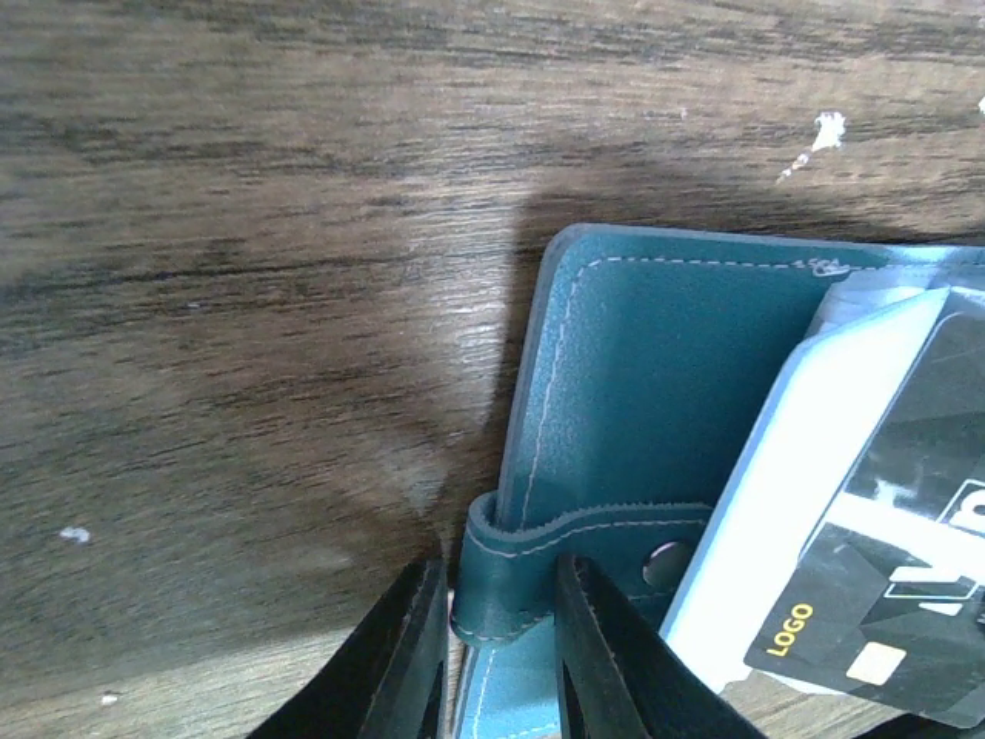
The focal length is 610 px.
| left-right and up-down from the gripper's centerline to the black Vip card near (878, 624) (metres; positive means right and down) | (0.069, 0.016) |
| measured fingertip distance to the little teal strap near (504, 593) (metres) | 0.007 |
| forward fingertip travel left to the black Vip card near (878, 624) (metres) | 0.008 |
